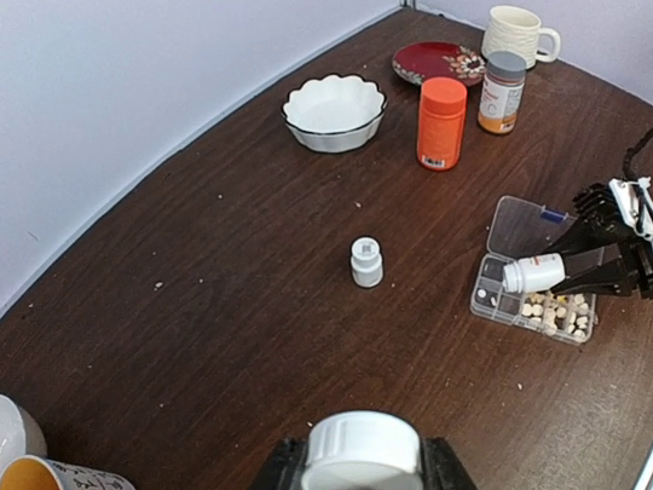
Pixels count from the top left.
Depth to the spot at (x=217, y=350), please. Answer in inches. A rough figure will do.
15
So is the cap seen at (x=362, y=460) further from the camera than 7 inches, would you say? Write 1 for yes and 0 for no.
0
Give me the depth of the spot at (x=585, y=104). Answer in inches. A rough figure will do.
21
How far away from the viewer does the spot at (x=238, y=120) sit, in inches? A rough figure will do.
24
depth from camera for the spot at (x=252, y=245)
Answer in inches. A rough figure will do.
18
How far away does the spot at (x=104, y=344) sit from the point where this was shot, in inches? A rough figure will do.
16
At what distance from the camera does the spot at (x=71, y=307) appear, in inches? A rough figure will do.
18
What distance is the spot at (x=452, y=243) from the camera at, in inches? A rough figure will do.
17
